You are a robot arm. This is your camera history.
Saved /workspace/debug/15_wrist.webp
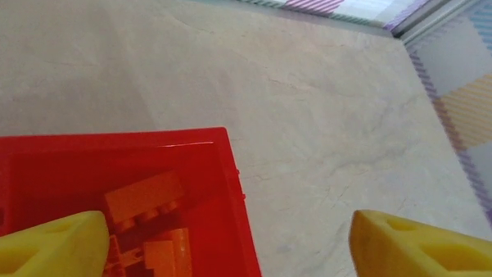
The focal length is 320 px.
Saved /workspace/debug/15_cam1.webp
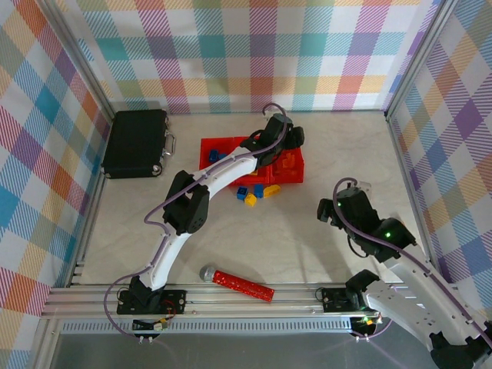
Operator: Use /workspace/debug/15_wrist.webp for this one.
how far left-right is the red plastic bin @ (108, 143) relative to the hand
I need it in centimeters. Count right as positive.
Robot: -5.9
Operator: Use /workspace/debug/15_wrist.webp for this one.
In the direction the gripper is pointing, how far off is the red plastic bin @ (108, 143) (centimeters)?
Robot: 6.8
